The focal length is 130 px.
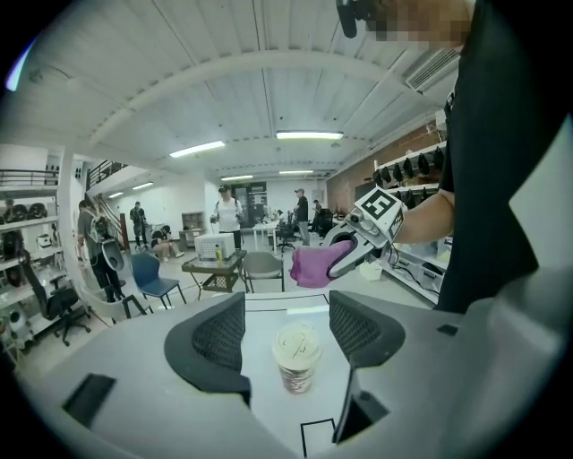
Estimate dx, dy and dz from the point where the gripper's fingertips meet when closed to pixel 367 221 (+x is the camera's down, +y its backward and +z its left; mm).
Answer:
(-67, -138, -156)

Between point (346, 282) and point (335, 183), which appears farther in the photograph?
point (335, 183)

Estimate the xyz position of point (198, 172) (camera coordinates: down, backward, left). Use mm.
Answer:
(-2032, -4193, 3153)

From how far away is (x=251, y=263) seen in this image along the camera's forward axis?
1477mm

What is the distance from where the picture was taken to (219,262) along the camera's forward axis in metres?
1.47

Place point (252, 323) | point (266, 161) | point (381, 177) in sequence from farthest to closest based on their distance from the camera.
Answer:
point (266, 161)
point (381, 177)
point (252, 323)

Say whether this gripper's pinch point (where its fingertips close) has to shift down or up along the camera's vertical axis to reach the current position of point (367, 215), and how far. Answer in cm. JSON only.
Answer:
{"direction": "up", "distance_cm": 7.9}

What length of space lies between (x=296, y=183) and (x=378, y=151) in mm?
3553

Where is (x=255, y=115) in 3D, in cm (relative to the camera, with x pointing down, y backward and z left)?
(-218.0, -211.8, 57.6)

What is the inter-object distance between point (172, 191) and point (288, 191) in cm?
471.3

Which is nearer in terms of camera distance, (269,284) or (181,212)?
(269,284)

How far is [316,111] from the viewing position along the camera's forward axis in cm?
206.7

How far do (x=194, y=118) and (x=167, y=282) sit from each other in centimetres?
282.3

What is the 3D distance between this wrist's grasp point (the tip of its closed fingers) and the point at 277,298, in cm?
59.1

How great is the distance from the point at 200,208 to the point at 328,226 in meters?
4.51

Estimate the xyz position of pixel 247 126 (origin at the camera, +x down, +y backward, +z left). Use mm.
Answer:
(-2210, -2472, 826)

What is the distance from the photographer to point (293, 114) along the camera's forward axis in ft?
7.09

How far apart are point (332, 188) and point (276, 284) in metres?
5.02

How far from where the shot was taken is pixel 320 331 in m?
0.42

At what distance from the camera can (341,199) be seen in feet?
16.67

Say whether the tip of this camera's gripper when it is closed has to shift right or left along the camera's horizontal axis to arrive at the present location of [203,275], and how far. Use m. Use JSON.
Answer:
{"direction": "left", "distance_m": 1.770}

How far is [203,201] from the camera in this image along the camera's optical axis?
14.411 ft

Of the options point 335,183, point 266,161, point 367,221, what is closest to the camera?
point 367,221

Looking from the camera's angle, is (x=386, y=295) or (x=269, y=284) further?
(x=269, y=284)

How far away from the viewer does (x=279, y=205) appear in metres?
5.90

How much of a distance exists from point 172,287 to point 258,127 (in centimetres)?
330.7

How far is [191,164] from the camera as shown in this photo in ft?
12.86
